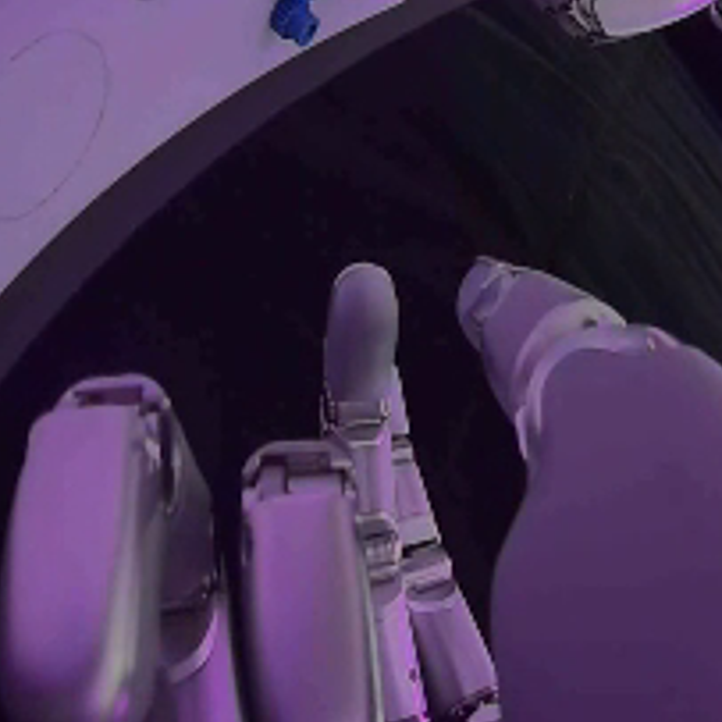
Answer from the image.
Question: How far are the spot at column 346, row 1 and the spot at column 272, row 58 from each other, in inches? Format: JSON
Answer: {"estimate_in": 2.9}

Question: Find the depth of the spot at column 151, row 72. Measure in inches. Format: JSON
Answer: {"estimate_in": 8.0}

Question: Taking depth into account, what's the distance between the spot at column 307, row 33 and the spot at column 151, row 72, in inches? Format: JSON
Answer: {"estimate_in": 3.5}

